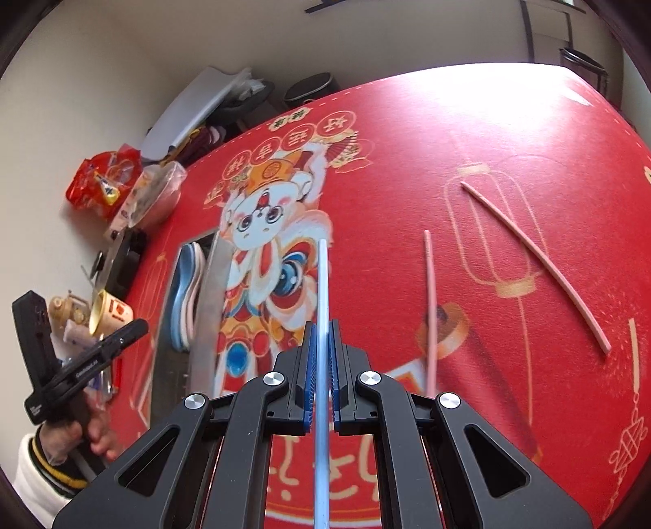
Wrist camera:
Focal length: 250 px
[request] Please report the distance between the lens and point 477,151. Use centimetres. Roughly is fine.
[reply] I'd estimate 23 centimetres.
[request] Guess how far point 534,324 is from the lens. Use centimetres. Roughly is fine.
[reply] I'd estimate 14 centimetres.
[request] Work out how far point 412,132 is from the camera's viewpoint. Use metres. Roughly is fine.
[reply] Around 0.29 metres.
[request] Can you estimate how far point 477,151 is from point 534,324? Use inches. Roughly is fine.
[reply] Estimated: 8 inches.
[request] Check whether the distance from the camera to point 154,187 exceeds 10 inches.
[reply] yep
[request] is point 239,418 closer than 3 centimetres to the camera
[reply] nope
